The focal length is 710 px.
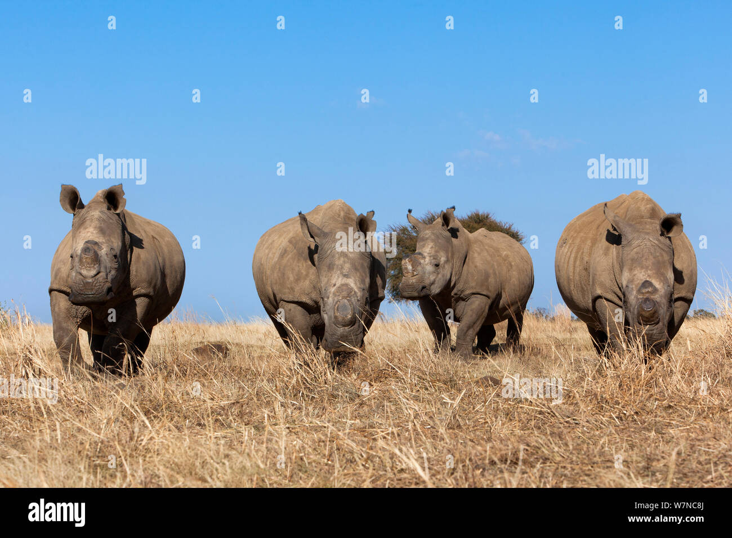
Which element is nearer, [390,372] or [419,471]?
[419,471]

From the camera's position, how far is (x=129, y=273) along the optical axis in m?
7.53

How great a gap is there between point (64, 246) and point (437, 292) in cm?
449

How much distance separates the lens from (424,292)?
30.0 ft

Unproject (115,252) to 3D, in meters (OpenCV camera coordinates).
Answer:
(-2.51, -0.16, 7.15)

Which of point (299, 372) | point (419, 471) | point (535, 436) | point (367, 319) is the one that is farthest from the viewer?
point (367, 319)

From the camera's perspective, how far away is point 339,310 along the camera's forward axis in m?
6.95

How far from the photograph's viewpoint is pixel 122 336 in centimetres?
762

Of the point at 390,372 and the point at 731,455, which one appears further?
the point at 390,372

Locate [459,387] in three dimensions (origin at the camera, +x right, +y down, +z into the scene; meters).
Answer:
(0.80, 1.02, 6.12)

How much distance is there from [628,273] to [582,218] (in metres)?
2.50

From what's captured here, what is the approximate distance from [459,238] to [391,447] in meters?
5.73

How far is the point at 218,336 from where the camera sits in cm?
1292

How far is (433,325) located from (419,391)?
3.90 meters

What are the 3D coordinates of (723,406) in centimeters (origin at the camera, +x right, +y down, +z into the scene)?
(267, 102, 532)

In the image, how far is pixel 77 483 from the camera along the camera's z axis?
13.0 feet

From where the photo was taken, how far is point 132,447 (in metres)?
4.54

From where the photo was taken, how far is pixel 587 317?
29.3 ft

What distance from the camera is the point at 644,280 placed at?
23.4ft

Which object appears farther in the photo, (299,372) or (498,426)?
(299,372)

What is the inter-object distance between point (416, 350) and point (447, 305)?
5.76 ft

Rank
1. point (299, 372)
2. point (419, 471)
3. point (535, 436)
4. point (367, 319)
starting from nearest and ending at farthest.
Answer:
point (419, 471), point (535, 436), point (299, 372), point (367, 319)

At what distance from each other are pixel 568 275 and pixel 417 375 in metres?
3.47
